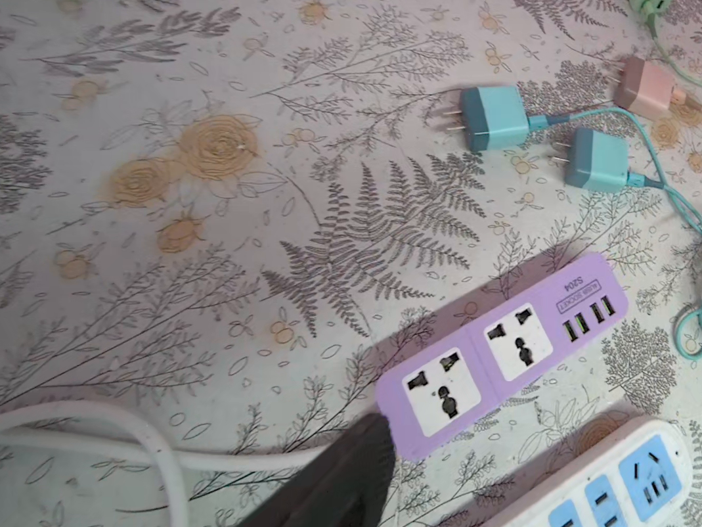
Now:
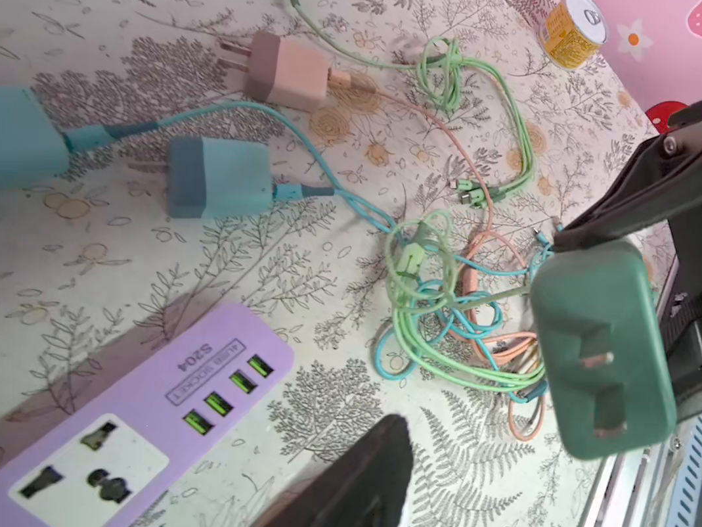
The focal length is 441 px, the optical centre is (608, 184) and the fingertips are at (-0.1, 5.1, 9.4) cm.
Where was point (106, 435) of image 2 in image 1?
[526, 317]
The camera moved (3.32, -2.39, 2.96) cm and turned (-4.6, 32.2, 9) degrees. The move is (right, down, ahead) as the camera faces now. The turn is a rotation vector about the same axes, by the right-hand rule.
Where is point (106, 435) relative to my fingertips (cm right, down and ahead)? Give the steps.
Same point in image 1: (526, 317)
Lens distortion: small
Corrected for the turn = (526, 317) rotated by (4.6, -32.2, -9) degrees = (239, 351)
Parallax in x = 239 − 106 = 133 px
Pixels from centre = 239 − 608 = -369 px
Depth = (focal length × move right − pixels from centre × move ahead) ÷ parallax = (441 × 3.32 − (-369) × 2.96) ÷ 133 = (1464.12 − (-1092.24)) ÷ 133 = 2556.36 ÷ 133 = 19.2 cm
Right of the camera ≈ -22.0 cm
Down from the camera ≈ 10.2 cm
Offset = (right, down, depth) − fingertips = (-22.0, 10.2, 19.2) − (-0.1, 5.1, 9.4) = (-21.9, 5.1, 9.8) cm
Between the fingers? no
